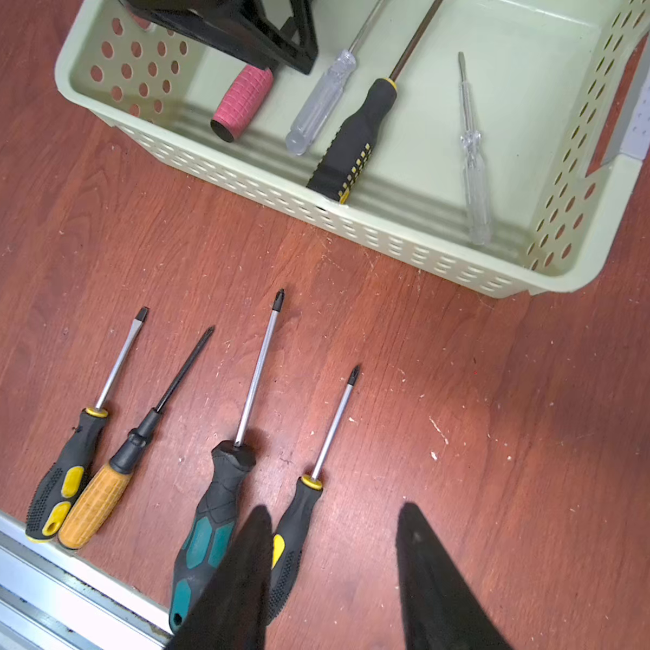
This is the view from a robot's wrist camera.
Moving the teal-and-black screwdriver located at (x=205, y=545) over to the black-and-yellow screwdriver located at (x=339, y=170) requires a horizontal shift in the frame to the right.
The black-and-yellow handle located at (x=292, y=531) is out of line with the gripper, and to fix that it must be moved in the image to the right.
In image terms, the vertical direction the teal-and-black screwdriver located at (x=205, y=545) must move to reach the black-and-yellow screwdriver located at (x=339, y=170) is up.
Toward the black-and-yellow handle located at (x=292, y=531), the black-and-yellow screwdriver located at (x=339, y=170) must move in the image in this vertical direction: down.
